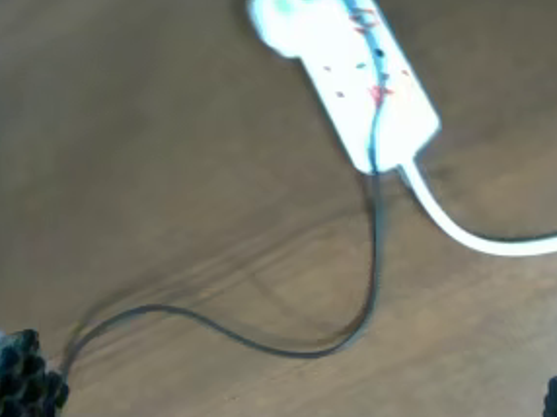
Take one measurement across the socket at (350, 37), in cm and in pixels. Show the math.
True span ≈ 6.9 cm
Edge pixels: (303, 64), (385, 18)
Apparent span = √((385 - 303)² + (64 - 18)²) = 94 px
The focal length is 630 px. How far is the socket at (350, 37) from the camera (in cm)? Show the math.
Depth = focal length · true span / apparent span = 630 · 6.9 / 94 = 46.2 cm
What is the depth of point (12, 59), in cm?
57.5
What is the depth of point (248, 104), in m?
0.505
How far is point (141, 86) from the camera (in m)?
0.534
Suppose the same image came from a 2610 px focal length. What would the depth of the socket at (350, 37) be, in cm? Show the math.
Depth = focal length · true span / apparent span = 2610 · 6.9 / 94 = 191.6 cm
